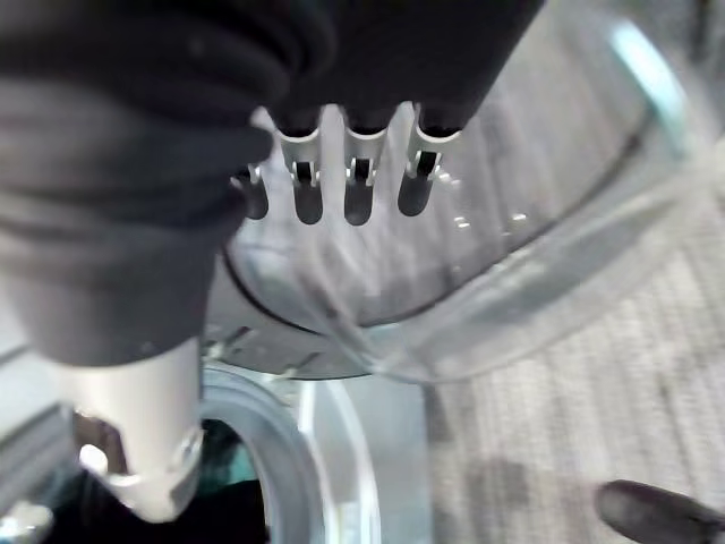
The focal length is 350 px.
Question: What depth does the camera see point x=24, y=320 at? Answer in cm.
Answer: around 6.3 cm

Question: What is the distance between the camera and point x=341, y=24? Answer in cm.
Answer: around 6.7 cm

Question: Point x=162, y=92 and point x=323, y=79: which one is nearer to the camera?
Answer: point x=162, y=92

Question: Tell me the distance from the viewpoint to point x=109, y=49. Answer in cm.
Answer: around 4.4 cm

